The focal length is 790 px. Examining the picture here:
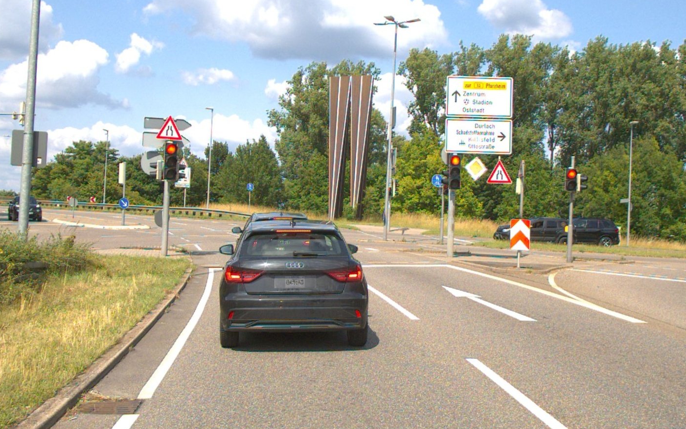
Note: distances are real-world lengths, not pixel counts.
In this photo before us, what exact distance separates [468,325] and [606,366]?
112 inches

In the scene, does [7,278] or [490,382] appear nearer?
[490,382]

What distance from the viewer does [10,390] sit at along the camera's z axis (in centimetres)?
598

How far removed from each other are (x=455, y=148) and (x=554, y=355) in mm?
18310

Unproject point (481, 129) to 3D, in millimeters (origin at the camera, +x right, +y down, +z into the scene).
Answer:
(4664, -2742, 26759)

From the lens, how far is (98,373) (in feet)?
23.4

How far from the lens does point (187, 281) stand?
53.7ft

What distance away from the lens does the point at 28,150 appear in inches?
531

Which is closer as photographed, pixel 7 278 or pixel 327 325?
pixel 327 325

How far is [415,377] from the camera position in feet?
24.7

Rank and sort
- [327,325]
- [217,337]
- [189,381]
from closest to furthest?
[189,381]
[327,325]
[217,337]

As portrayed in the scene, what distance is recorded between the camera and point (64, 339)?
817 centimetres

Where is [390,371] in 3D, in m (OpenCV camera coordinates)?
(0.46, 1.46, 7.71)

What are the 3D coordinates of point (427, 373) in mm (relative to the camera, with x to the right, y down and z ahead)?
(811, 1462, 7651)

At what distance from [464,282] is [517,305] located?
4.00 m

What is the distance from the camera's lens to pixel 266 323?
28.3 ft

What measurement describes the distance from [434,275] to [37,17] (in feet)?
33.1

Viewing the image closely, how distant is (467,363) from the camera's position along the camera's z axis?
8.14 m

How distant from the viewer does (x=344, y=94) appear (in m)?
67.9

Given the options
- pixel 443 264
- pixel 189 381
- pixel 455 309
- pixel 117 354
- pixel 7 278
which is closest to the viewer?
pixel 189 381

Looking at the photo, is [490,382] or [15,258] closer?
[490,382]

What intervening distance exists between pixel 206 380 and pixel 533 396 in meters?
2.93

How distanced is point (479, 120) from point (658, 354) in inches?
722
